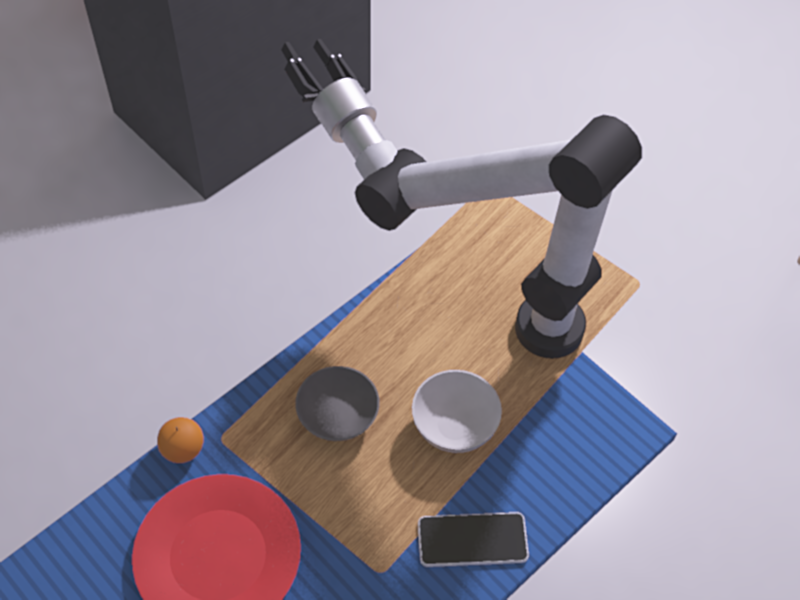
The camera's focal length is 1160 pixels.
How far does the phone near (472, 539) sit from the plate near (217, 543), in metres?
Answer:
approx. 0.38 m
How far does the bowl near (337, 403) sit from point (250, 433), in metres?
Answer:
approx. 0.15 m
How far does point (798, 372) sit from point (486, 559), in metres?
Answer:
approx. 1.32 m
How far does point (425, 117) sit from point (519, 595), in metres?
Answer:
approx. 1.33 m
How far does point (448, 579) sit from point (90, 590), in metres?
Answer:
approx. 0.52 m
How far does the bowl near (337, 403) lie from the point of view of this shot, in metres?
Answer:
approx. 1.85 m
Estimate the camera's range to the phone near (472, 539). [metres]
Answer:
approx. 1.72 m
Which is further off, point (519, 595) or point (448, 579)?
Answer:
point (519, 595)
